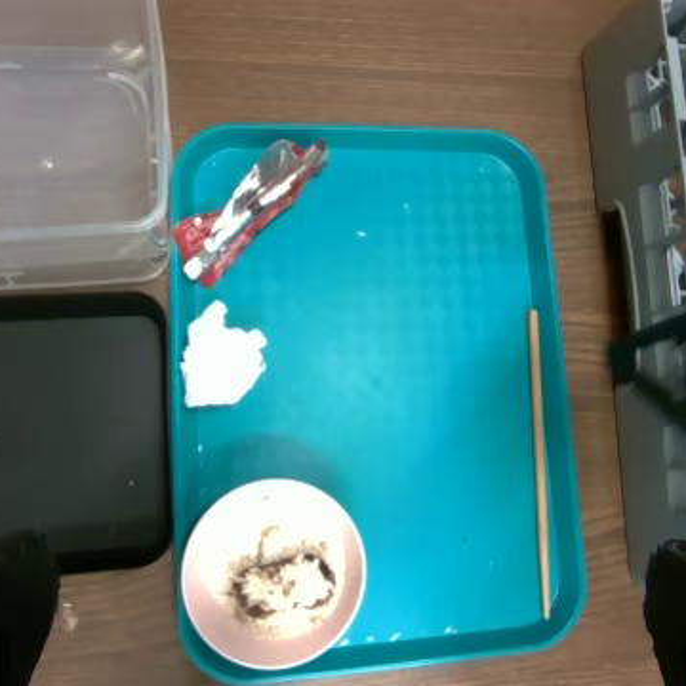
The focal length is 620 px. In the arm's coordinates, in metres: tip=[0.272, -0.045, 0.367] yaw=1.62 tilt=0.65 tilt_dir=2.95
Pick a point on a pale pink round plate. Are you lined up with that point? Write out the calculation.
Pale pink round plate: at (282, 504)
Where the gripper would land if lowered straight down: (265, 479)
Gap right in the picture ≈ 0.014 m
Gap up in the picture ≈ -0.018 m
Picture right, in the arm's axes = (cos(yaw), sin(yaw)) = (cos(1.62), sin(1.62)) = (-0.049, 0.999)
Picture up, in the arm's axes = (-sin(yaw), cos(yaw)) = (-0.999, -0.049)
Move = gap right * picture right + gap up * picture up = 0.014 * (-0.049, 0.999) + (-0.018) * (-0.999, -0.049) = (0.017, 0.015) m
Target = tip + move = (0.272, -0.045) + (0.017, 0.015) = (0.289, -0.030) m
Length of the move = sqrt(0.017^2 + 0.015^2) = 0.023 m
Lined up (within 0.02 m)? 0.023 >= 0.02, so no
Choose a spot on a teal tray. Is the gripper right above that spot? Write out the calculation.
Teal tray: at (387, 284)
Where the gripper would land if lowered straight down: (265, 479)
Gap right in the picture ≈ 0.095 m
Gap up in the picture ≈ 0.152 m
Picture right, in the arm's axes = (cos(yaw), sin(yaw)) = (cos(1.62), sin(1.62)) = (-0.049, 0.999)
Picture up, in the arm's axes = (-sin(yaw), cos(yaw)) = (-0.999, -0.049)
Move = gap right * picture right + gap up * picture up = 0.095 * (-0.049, 0.999) + 0.152 * (-0.999, -0.049) = (-0.157, 0.087) m
Target = tip + move = (0.272, -0.045) + (-0.157, 0.087) = (0.115, 0.042) m
Length of the move = sqrt((-0.157)^2 + 0.087^2) = 0.179 m
Lined up (within 0.02 m)? 0.179 >= 0.02, so no
